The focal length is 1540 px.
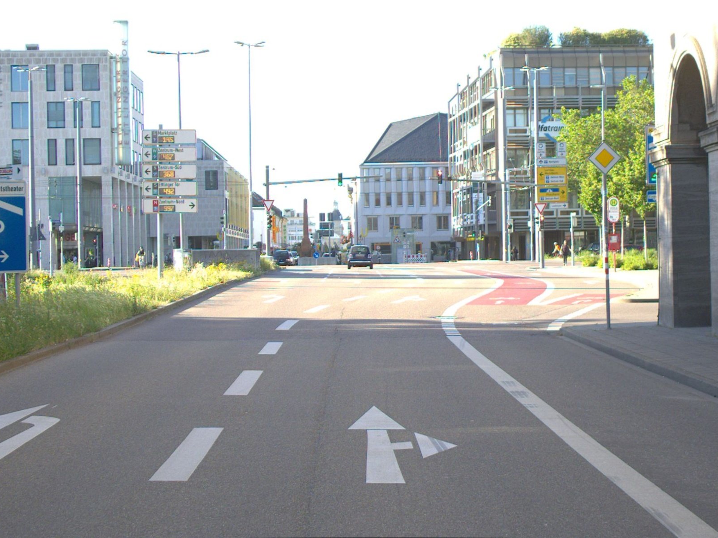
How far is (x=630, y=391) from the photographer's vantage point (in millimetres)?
16533

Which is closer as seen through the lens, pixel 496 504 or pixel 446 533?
pixel 446 533

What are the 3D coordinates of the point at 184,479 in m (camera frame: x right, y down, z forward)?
(-1.16, 1.39, 10.22)

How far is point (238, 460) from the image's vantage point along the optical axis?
11.1 meters

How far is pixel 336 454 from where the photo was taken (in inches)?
452

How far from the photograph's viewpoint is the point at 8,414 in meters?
14.0

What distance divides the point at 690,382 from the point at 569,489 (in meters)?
8.19

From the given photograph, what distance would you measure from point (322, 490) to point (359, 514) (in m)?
0.86

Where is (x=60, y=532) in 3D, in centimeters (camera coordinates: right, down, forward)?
(-160, 141, 827)

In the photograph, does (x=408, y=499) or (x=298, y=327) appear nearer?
(x=408, y=499)

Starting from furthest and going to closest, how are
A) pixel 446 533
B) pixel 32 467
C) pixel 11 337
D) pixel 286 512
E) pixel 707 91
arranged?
pixel 707 91, pixel 11 337, pixel 32 467, pixel 286 512, pixel 446 533

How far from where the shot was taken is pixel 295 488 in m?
9.89

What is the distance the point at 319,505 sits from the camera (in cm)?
919

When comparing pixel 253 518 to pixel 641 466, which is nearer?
pixel 253 518

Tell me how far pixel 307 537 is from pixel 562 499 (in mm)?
1956

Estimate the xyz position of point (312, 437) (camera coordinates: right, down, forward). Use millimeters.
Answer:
(-381, 1361, 12463)

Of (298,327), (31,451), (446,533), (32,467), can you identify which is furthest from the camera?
(298,327)

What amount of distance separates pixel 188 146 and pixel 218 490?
138ft

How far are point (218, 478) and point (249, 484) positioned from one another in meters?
0.37

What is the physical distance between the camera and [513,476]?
10.3 meters

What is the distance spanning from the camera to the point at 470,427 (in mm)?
13286

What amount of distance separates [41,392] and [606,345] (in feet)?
34.4

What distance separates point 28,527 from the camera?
334 inches
